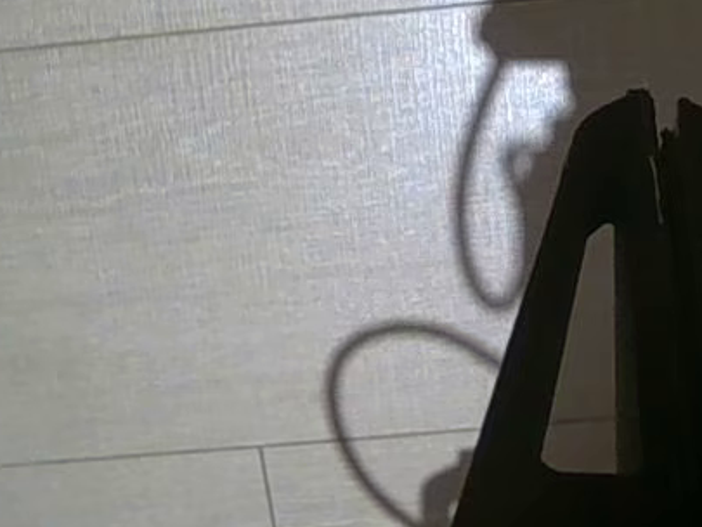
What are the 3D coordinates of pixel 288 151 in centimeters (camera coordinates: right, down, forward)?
(-2.5, -5.0, 51.2)

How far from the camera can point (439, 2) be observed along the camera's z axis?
0.478m

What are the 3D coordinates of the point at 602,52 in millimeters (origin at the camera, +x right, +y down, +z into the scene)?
(108, -91, 471)

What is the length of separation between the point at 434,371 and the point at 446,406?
1.8 cm

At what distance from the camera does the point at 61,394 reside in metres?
0.571

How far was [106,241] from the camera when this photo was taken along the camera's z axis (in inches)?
21.38

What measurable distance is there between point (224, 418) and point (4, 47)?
195 mm

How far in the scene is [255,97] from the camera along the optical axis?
508mm

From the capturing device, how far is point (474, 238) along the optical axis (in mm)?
507

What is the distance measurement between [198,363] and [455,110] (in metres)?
0.172

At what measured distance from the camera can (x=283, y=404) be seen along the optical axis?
550 mm

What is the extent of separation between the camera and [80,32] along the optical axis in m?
0.515

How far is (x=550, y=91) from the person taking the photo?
0.480 m

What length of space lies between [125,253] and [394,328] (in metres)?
0.127

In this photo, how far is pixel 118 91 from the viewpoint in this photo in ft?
1.705

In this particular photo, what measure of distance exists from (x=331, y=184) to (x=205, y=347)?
3.96 inches

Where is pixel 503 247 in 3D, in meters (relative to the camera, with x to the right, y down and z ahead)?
(0.070, -0.008, 0.506)
